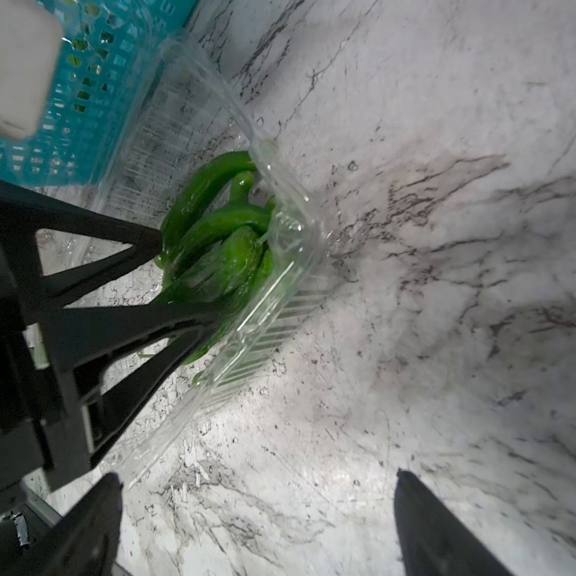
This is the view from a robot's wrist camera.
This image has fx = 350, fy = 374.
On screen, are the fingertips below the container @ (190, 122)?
Yes.
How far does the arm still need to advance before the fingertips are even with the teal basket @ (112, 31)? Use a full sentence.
The remaining forward travel before the fingers are even with the teal basket @ (112, 31) is 19.9 centimetres.
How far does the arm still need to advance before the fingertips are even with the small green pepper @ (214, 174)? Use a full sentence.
The remaining forward travel before the fingers are even with the small green pepper @ (214, 174) is 12.2 centimetres.
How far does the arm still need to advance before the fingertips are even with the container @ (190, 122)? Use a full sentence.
The remaining forward travel before the fingers are even with the container @ (190, 122) is 19.7 centimetres.
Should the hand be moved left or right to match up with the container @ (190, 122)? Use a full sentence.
For alignment with the container @ (190, 122), the direction of travel is left.
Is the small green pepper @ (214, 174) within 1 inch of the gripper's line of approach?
No.
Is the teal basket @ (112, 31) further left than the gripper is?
Yes.
